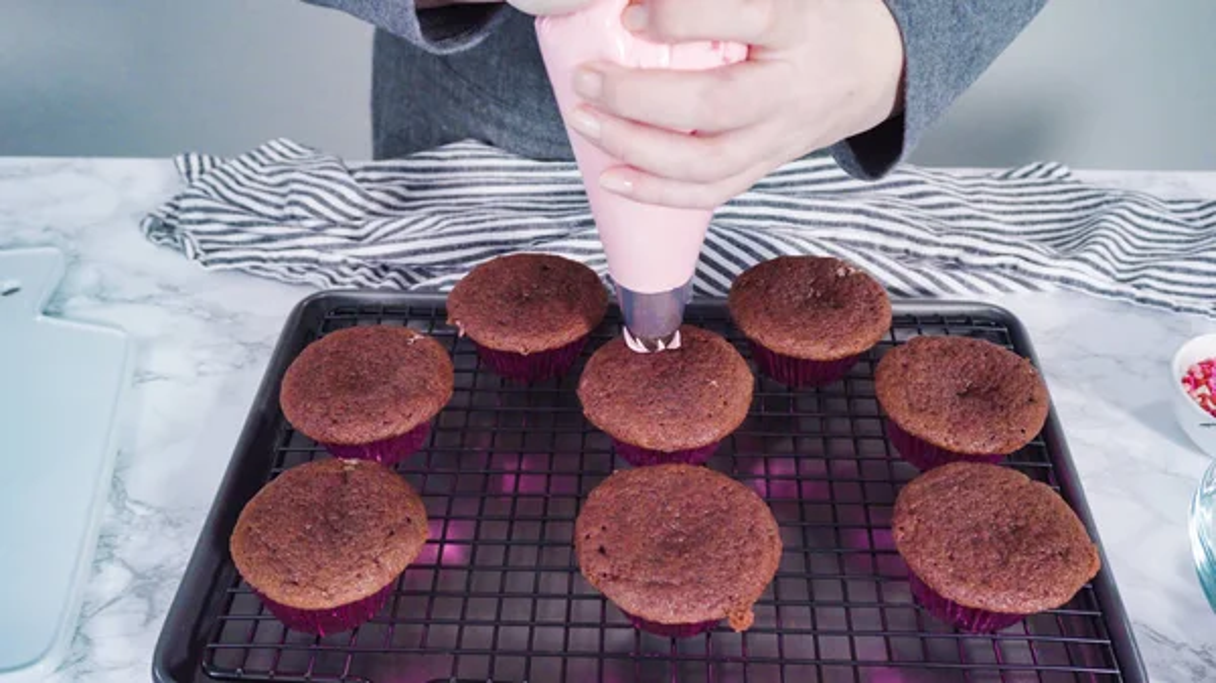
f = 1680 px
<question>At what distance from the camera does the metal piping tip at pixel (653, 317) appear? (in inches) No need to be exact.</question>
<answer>It's roughly 24 inches from the lens.</answer>
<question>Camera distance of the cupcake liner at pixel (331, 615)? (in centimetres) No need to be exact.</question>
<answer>About 58 centimetres from the camera.</answer>
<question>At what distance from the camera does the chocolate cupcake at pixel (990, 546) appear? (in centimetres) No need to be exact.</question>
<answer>Somewhere near 60 centimetres.</answer>
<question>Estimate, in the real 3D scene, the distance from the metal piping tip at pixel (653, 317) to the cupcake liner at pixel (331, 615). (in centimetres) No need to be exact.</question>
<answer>They're about 16 centimetres apart.</answer>
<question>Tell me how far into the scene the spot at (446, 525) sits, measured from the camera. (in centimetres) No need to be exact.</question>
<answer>62 centimetres.</answer>
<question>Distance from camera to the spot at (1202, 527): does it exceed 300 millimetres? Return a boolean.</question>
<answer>true</answer>
